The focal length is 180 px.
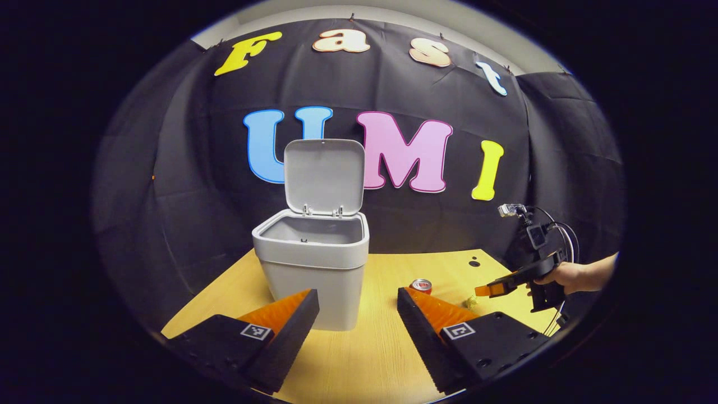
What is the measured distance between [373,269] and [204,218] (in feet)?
2.621

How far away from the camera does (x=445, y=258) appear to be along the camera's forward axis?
2.422 ft

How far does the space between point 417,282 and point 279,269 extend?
0.343 m

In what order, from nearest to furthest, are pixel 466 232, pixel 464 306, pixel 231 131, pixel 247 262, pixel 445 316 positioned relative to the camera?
pixel 445 316 → pixel 464 306 → pixel 231 131 → pixel 247 262 → pixel 466 232

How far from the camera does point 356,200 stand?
43.7 centimetres

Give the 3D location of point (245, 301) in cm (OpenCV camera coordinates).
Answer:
(-33.8, 31.8, 38.4)

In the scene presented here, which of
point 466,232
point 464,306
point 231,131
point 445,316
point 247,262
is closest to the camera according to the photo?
point 445,316

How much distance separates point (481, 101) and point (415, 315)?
0.880 m

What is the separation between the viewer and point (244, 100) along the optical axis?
453 millimetres

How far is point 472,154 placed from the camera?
1.951 ft

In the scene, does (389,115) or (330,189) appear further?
(389,115)

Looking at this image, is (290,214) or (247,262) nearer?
(290,214)

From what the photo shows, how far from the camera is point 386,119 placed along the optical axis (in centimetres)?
53.6

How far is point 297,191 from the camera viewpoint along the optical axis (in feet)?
1.396

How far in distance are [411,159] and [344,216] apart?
34.6 centimetres

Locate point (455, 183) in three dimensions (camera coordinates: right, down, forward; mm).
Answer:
(387, -111, 641)

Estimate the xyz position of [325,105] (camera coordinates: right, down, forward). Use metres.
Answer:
(-0.113, -0.388, 0.505)

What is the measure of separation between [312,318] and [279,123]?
2.064 feet

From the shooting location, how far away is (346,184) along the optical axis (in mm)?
424

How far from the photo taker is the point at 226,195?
23.60 inches

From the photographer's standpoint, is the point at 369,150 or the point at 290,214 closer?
the point at 290,214

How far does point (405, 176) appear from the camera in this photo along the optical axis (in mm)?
618

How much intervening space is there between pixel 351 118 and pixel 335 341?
0.733m
